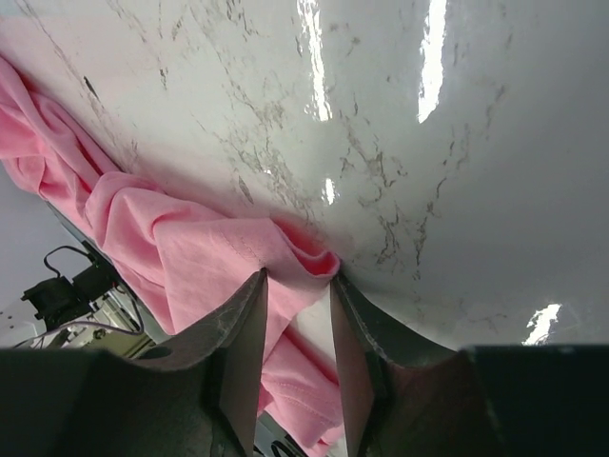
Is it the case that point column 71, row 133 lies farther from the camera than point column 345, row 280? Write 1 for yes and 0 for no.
1
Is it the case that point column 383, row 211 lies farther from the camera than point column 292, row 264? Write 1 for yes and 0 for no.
0
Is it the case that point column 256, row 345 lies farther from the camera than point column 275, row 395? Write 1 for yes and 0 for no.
0
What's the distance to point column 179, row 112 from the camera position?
The depth is 158 millimeters.
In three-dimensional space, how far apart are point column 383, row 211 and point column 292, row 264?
It's about 51 millimeters.
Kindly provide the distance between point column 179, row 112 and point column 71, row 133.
About 165 millimeters apart.
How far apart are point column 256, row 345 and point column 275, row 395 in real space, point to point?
Straight line: 128 millimeters.
